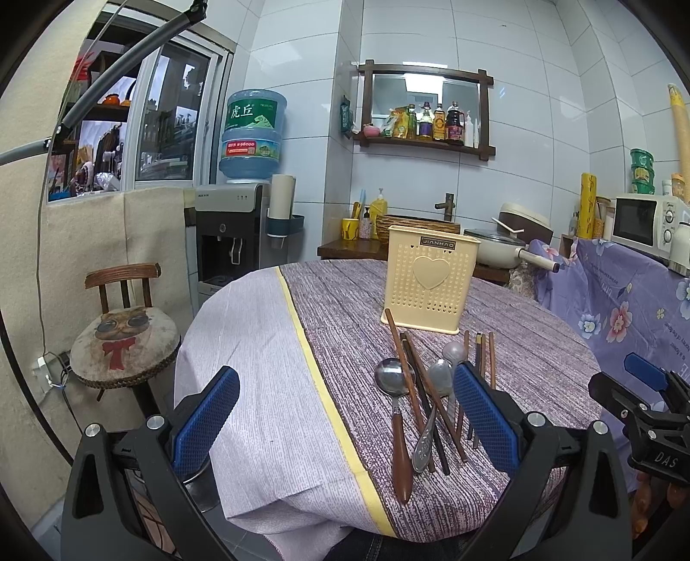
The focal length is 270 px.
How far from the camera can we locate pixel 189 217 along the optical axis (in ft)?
3.031

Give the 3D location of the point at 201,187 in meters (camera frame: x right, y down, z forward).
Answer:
(-0.584, -0.412, 0.896)

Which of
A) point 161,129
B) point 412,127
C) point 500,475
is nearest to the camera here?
point 500,475

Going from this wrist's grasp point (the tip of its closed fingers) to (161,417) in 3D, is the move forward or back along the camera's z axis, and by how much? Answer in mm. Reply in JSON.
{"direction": "back", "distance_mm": 68}

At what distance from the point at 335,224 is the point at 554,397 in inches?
45.32

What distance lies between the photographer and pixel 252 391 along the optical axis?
24.5 centimetres

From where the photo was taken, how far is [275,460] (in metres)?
0.170

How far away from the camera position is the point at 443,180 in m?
1.257

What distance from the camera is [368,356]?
329 mm

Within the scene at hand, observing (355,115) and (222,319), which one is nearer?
(222,319)

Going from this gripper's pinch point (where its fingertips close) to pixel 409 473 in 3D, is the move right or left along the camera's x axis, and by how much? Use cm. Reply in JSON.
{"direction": "right", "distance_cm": 4.7}

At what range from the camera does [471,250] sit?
35.2 cm

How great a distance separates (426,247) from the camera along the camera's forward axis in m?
0.368

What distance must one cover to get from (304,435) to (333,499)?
2.61 inches

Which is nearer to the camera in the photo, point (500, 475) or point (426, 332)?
point (500, 475)

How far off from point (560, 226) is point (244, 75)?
1913 millimetres

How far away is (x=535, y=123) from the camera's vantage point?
0.981 metres

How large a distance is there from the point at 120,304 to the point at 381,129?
54.52 inches

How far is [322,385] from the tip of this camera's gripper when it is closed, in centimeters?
15.4

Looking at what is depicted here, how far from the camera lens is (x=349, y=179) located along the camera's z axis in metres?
1.358

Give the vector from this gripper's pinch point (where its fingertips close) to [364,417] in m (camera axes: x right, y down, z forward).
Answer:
(0.017, 0.085, 0.096)

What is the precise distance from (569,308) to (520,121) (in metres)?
1.050

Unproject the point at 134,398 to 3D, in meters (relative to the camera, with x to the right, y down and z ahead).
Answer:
(-0.580, 0.300, 0.506)

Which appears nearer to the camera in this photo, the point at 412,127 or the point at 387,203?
the point at 412,127

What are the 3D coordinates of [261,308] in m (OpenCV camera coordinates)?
(-0.145, 0.033, 0.438)

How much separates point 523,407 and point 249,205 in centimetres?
92.7

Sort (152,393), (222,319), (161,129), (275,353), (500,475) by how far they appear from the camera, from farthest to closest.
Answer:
1. (161,129)
2. (152,393)
3. (222,319)
4. (275,353)
5. (500,475)
